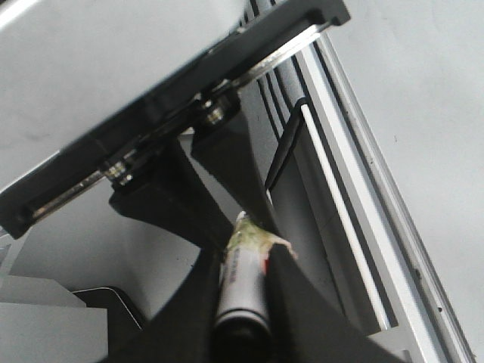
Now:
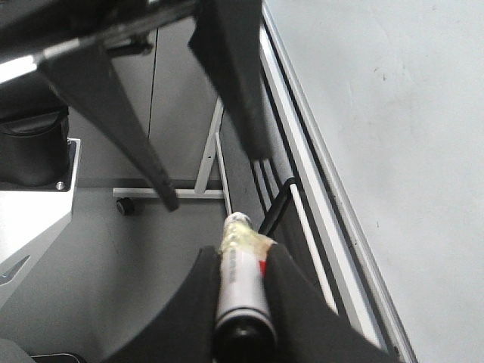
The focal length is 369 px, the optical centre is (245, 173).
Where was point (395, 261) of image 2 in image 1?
[415, 177]
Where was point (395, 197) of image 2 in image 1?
[415, 103]
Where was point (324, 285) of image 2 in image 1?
[340, 209]
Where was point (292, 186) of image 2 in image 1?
[303, 107]
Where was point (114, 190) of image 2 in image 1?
hidden
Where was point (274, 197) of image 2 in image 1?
[286, 121]
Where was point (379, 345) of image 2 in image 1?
[399, 267]
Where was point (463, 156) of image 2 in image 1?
out of view
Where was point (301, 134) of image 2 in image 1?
[310, 46]
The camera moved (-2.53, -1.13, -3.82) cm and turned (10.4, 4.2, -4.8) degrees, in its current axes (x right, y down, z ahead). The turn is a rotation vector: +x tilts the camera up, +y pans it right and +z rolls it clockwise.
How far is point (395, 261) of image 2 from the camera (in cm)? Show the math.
In image 1: (415, 177)
Lens distortion: small
Without the rotation = (415, 177) rotated by (-10.4, -4.2, 4.8) degrees = (383, 257)
Disparity in x = 383 - 395 = -12 px
Pixels from centre = 383 - 245 = 138 px
Depth = (focal length * move right - pixels from centre * move ahead) / disparity = (369 * (-2.53) - 138 * (-3.82)) / (-12) = (-933.57 - (-527.16)) / (-12) = -406.41 / (-12) = 33.9 cm
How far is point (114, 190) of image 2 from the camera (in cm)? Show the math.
In image 1: hidden, so can't triangulate
Estimated depth: about 122.6 cm
